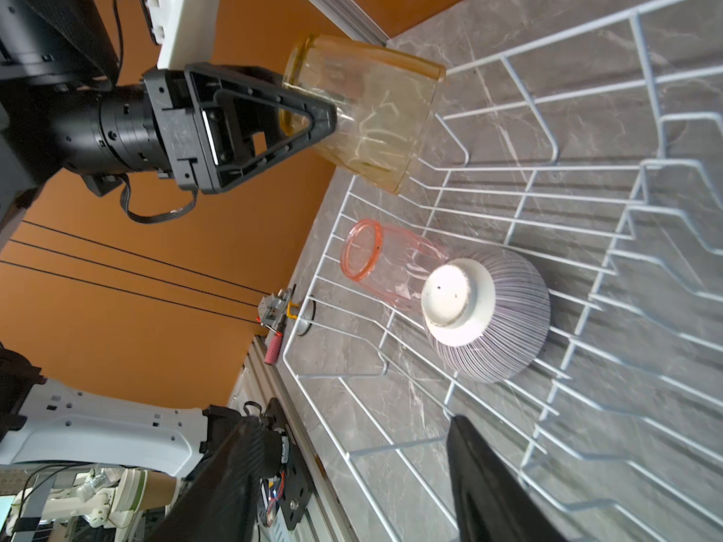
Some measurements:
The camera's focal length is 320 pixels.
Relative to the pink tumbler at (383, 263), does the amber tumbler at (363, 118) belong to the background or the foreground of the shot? the foreground
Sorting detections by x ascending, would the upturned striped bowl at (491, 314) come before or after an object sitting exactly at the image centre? after
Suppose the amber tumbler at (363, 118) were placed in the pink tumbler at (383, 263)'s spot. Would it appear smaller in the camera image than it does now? yes
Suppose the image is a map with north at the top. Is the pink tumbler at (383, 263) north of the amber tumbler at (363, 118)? no
